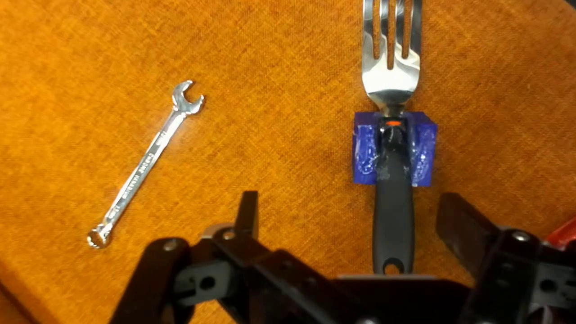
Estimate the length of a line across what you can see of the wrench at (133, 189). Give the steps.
Physical span ≈ 15.3 cm
Edge pixels: (99, 248), (187, 99)
Span in pixels = √((187 - 99)² + (248 - 99)²) = 173 px
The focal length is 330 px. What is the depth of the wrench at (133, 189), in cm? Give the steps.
Distance from the camera = focal length × physical span / span in pixels = 330 × 15.3 / 173 = 29.2 cm
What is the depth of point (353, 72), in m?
0.253
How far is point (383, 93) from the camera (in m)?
0.241
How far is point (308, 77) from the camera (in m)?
0.258
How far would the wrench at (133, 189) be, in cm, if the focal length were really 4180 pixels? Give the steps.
Distance from the camera = focal length × physical span / span in pixels = 4180 × 15.3 / 173 = 369.7 cm
